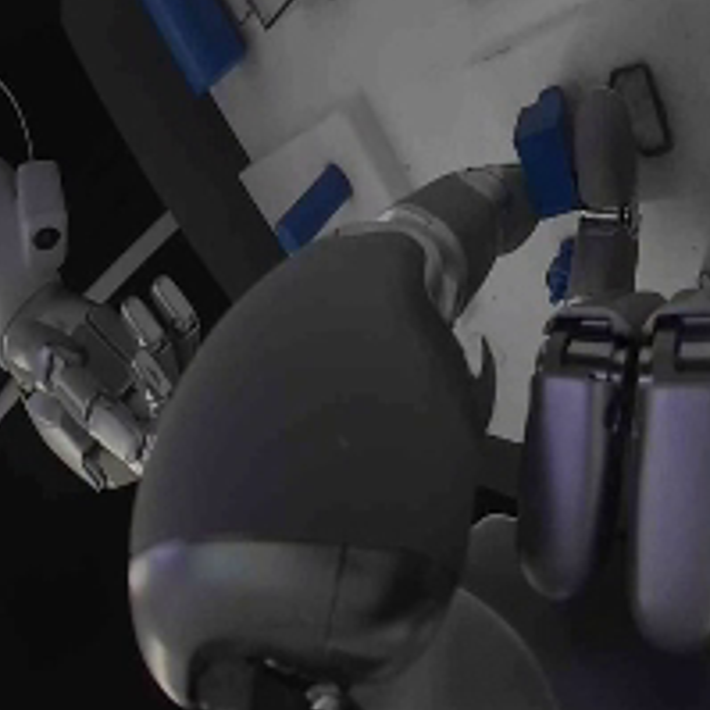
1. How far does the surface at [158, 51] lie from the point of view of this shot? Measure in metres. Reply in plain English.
The z-distance from the camera to the surface at [158, 51] is 0.353m.
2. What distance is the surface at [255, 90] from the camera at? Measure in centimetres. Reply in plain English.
The surface at [255, 90] lies at roughly 26.5cm from the camera.
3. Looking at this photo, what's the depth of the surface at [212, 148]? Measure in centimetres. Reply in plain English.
In this image, the depth of the surface at [212, 148] is roughly 38.9cm.
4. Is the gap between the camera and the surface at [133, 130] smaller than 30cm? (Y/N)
N
